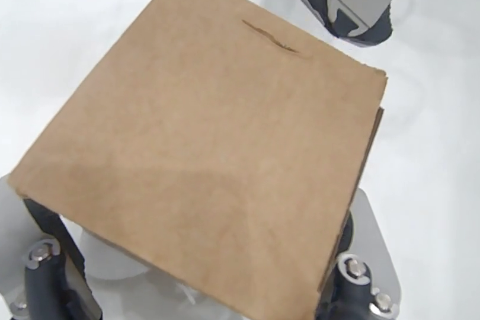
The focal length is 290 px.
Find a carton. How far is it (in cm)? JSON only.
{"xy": [208, 156], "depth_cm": 8.7}
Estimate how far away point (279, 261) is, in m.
0.079
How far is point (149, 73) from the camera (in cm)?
9.4
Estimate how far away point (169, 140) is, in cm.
8.7
